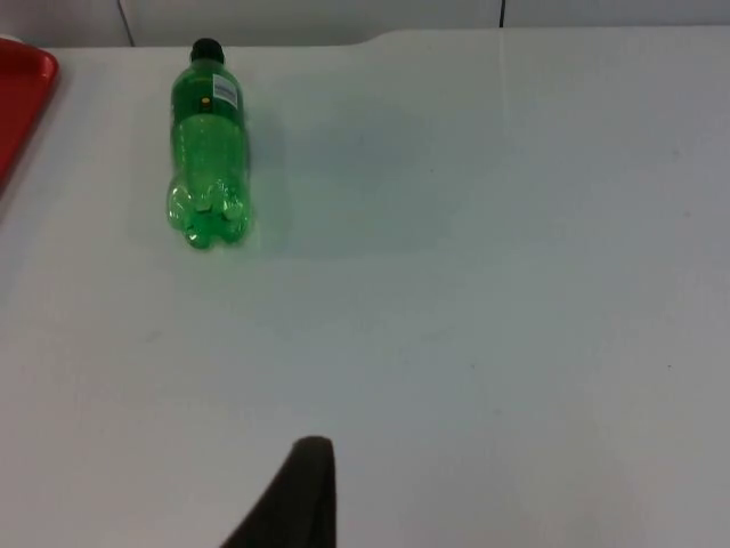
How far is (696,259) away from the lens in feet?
1.712

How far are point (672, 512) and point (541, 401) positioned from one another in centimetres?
9.6

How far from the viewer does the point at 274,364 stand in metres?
0.475

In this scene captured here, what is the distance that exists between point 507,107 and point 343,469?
0.388 metres

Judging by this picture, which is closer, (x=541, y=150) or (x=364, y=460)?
(x=364, y=460)

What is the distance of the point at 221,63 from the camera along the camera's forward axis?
663 millimetres

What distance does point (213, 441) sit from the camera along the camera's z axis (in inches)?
17.32

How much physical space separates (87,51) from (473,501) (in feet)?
2.012

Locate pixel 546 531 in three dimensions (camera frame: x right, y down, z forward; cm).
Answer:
(10.3, 13.4, 39.5)

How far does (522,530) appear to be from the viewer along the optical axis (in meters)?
0.396

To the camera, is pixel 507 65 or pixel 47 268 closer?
pixel 47 268

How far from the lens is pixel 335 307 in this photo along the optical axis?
50.5cm

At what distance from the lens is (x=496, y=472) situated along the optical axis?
419 mm

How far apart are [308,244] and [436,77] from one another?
9.87 inches

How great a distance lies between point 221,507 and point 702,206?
0.428m

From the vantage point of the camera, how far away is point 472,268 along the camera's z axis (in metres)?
0.524

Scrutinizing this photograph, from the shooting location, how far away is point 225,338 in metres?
0.491

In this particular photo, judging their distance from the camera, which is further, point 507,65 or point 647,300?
point 507,65

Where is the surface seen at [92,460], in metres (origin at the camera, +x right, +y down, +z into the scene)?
(-0.168, 0.104, 0.435)

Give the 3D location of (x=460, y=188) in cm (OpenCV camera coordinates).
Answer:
(8.1, -8.8, 58.2)

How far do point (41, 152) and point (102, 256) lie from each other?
0.513 ft

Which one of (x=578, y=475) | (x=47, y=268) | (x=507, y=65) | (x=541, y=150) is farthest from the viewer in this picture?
(x=507, y=65)

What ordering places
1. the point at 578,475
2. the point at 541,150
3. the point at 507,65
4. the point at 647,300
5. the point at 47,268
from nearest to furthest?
1. the point at 578,475
2. the point at 647,300
3. the point at 47,268
4. the point at 541,150
5. the point at 507,65
